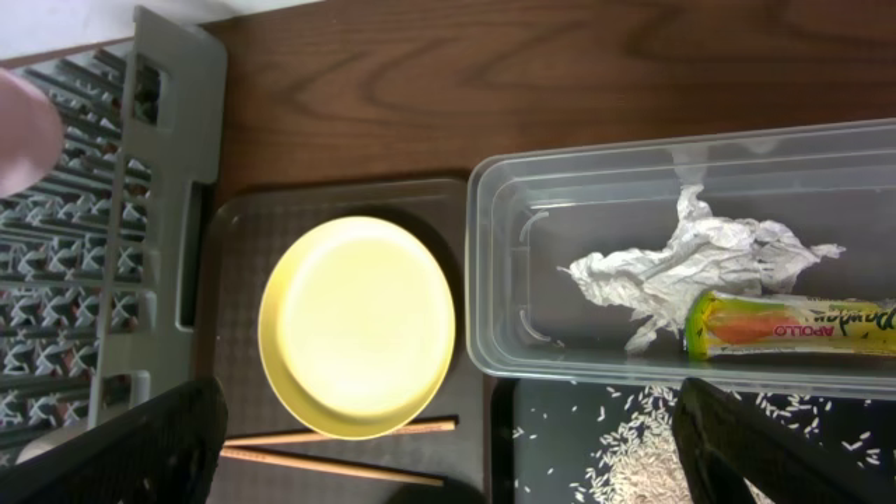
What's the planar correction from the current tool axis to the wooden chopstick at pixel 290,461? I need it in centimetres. It's 13.9 cm left and 26.9 cm down in the gripper's frame.
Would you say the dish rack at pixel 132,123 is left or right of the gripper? I'm going with left.
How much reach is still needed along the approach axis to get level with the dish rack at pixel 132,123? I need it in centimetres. 33.5 cm from the fingertips.
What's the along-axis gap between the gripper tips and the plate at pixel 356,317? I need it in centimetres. Around 27.1 cm forward.
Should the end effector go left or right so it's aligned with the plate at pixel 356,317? Left for the plate at pixel 356,317.
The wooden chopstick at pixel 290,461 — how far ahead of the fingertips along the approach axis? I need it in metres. It's 0.217 m.
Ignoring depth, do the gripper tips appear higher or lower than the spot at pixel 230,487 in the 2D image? In the 2D image, the gripper tips appear higher than the spot at pixel 230,487.
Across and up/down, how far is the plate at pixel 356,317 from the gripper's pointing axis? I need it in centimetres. To center the plate at pixel 356,317 on the tool axis, the gripper moves 8.0 cm left and 15.1 cm down.
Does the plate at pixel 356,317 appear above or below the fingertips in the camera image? In the camera image, the plate at pixel 356,317 is above the fingertips.
